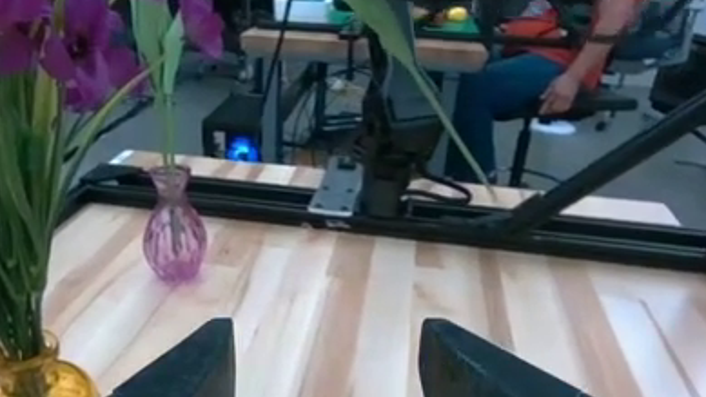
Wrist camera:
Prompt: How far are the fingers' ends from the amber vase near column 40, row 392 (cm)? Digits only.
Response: 22.7

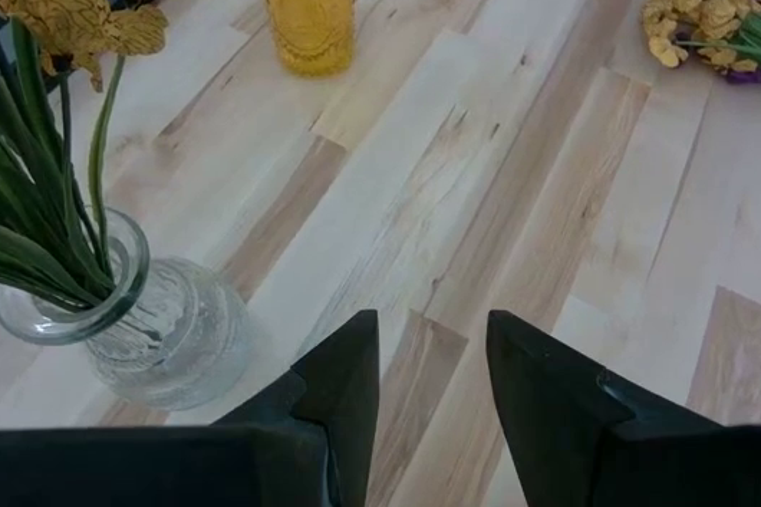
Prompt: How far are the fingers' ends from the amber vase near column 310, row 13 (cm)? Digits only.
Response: 28.4

